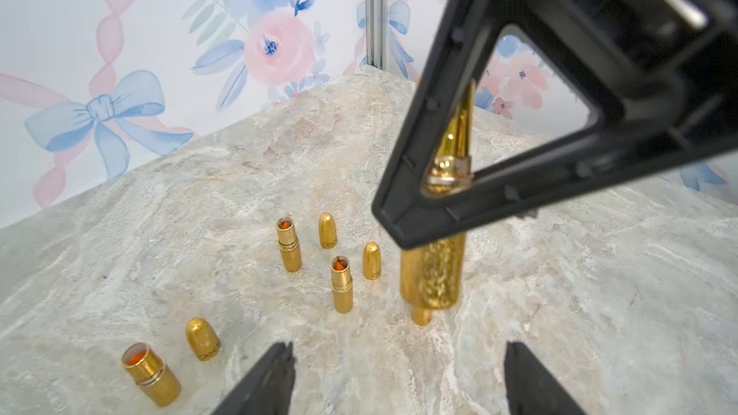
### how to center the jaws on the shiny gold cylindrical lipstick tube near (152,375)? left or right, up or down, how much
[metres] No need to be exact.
The move is 0.17m to the left and 0.14m down.

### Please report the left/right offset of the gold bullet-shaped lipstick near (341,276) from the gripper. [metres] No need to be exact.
My estimate is 0.05m to the left.

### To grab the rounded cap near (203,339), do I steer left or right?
My answer: left.

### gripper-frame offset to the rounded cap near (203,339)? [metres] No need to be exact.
The fingertips will meet the rounded cap near (203,339) after a gripper-frame move of 0.16m to the left, 0.16m down and 0.12m forward.

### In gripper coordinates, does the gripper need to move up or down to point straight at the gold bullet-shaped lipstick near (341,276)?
In the gripper's frame, pointing straight at the gold bullet-shaped lipstick near (341,276) requires the gripper to move down.

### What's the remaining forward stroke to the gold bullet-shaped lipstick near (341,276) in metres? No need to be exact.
0.16m from the fingertips.

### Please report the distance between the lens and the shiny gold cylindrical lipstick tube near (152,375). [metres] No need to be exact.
That's 0.24m.

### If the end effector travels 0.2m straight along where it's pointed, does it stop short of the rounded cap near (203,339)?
nope

